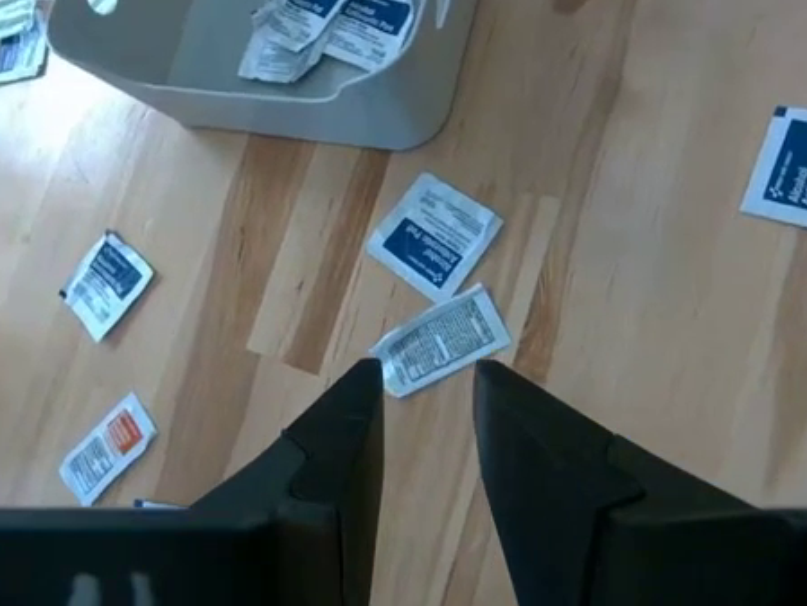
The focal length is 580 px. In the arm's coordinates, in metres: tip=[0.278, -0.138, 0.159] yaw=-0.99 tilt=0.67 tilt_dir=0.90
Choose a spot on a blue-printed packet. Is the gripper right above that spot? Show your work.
Blue-printed packet: pixel (434, 238)
Going straight down, the gripper lands at: (492, 429)
Offset right in the image ~ -0.022 m
Offset up in the image ~ 0.090 m
Image right, in the arm's axes = (cos(yaw), sin(yaw)) = (cos(-0.99), sin(-0.99)) = (0.549, -0.836)
Image up, in the arm's axes = (-sin(yaw), cos(yaw)) = (0.836, 0.549)
Move = offset right * image right + offset up * image up = -0.022 * (0.549, -0.836) + 0.090 * (0.836, 0.549) = (0.063, 0.068) m
Goal = tip + move = (0.278, -0.138) + (0.063, 0.068) = (0.341, -0.070) m
Length of the move = sqrt(0.063**2 + 0.068**2) = 0.093 m
Lined up (within 0.02 m)? 0.093 >= 0.02, so no
